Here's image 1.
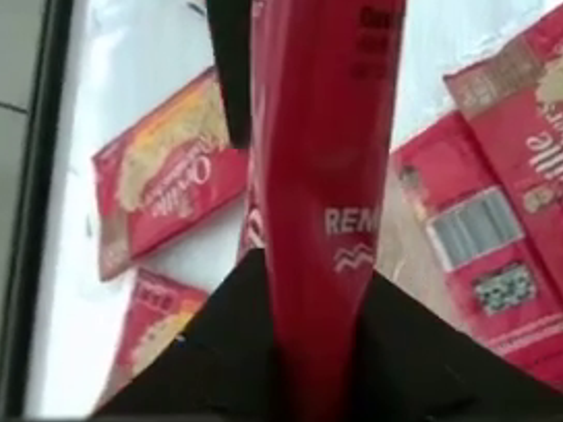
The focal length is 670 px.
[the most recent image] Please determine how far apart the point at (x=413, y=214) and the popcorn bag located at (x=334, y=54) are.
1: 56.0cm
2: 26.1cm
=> 2
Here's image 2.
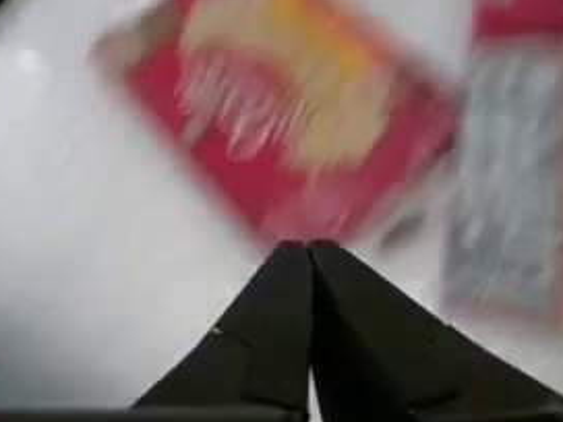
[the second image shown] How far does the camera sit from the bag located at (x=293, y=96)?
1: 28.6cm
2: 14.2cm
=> 1
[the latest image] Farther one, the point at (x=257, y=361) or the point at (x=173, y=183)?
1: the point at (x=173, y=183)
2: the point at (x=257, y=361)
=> 1
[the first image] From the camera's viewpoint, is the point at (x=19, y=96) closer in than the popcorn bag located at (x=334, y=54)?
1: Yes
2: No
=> 2
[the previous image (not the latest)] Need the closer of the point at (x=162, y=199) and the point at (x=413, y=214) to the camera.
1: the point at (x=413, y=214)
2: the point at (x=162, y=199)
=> 1
